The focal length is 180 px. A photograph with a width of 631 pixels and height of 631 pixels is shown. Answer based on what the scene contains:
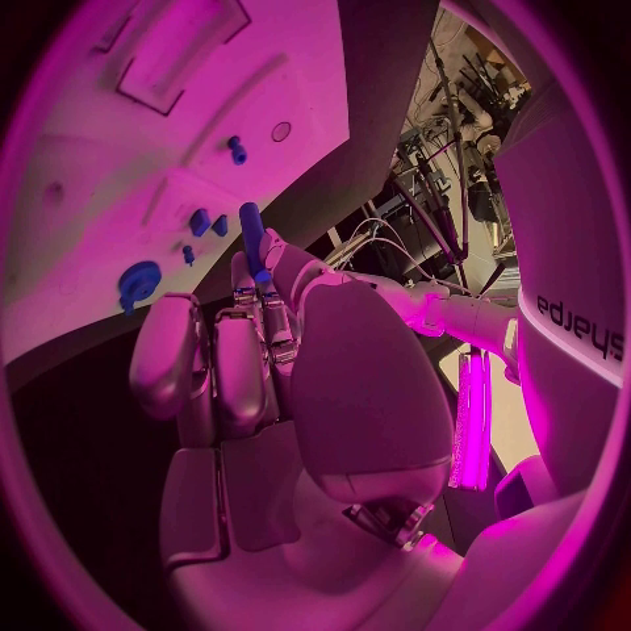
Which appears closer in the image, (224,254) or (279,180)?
(279,180)

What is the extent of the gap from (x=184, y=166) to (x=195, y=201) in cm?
4.3

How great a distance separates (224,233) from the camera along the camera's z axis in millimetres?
212

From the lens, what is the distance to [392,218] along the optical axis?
49.98 inches

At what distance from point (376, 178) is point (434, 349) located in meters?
2.588

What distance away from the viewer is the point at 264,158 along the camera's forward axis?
16.5 cm

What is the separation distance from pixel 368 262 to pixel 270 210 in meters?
2.350

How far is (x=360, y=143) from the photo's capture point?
0.797ft

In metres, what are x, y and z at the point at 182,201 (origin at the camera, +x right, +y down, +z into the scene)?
(-0.131, -0.093, 0.139)

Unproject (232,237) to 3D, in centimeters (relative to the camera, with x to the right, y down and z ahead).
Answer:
(-13.7, -10.9, 28.1)

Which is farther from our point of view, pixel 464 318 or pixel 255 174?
pixel 464 318

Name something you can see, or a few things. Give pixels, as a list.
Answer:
- blue pin (250, 237)

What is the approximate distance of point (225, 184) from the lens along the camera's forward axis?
0.163 m

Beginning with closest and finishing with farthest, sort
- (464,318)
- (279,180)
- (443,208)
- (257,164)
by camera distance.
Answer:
(257,164), (279,180), (464,318), (443,208)

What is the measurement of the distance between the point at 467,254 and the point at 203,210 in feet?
2.570

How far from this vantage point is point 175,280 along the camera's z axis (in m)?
0.259

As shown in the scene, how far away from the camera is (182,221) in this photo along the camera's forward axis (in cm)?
15.9

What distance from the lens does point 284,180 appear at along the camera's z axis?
23.1 centimetres
